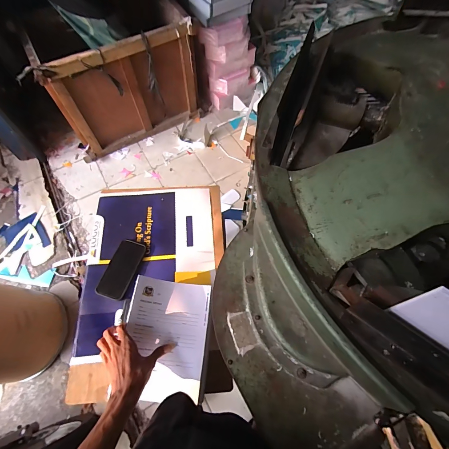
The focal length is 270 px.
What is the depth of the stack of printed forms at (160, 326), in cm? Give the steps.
Edge pixels: (170, 282), (158, 402)
True size across the line of sight ≈ 27.3 cm
Size in the image = √((170 - 158)² + (402 - 282)²) = 121 px
Depth = focal length · true size / size in the image = 270 · 27.3 / 121 = 60.9 cm
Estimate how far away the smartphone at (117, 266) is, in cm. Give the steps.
Edge pixels: (137, 242), (107, 297)
True size across the line of sight ≈ 18.4 cm
Size in the image = √((137 - 107)² + (297 - 242)²) = 63 px
Depth = focal length · true size / size in the image = 270 · 18.4 / 63 = 78.9 cm
